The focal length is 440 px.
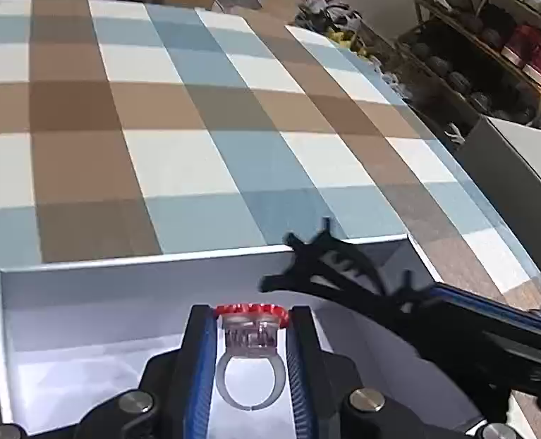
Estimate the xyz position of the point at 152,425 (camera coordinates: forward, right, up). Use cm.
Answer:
(7.3, -2.2, -3.9)

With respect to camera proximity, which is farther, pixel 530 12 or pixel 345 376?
pixel 530 12

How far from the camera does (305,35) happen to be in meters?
0.545

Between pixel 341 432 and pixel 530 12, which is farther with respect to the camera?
pixel 530 12

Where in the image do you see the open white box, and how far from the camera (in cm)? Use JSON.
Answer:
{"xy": [81, 297], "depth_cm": 14.2}

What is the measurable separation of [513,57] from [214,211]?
54.34 inches

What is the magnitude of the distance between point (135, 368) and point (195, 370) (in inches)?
3.97

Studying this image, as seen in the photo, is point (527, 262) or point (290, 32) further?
point (290, 32)

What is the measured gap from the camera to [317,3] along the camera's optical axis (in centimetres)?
197.5

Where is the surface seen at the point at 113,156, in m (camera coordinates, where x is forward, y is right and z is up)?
(0.260, -0.099, 0.040)

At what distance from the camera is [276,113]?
37.0 centimetres

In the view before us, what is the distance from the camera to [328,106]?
0.419 m

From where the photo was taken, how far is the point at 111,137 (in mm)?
271

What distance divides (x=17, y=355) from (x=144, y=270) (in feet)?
0.241

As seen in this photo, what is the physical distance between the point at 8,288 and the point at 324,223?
0.693 feet

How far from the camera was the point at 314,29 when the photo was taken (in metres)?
1.708

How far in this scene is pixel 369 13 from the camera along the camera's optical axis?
2037 mm

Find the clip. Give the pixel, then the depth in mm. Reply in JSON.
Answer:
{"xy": [321, 272], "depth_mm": 131}

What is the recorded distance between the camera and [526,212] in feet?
1.380
